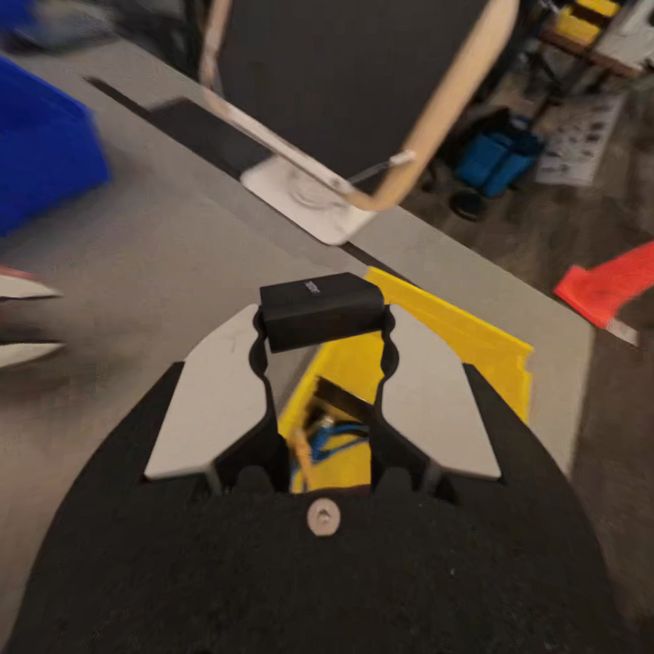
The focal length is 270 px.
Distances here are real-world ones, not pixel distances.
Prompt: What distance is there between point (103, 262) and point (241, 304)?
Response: about 0.197 m

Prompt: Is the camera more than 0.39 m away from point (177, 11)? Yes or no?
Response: yes

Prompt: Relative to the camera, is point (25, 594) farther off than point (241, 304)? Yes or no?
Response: no

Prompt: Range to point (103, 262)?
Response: about 0.380 m

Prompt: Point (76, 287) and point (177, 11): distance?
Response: about 1.206 m

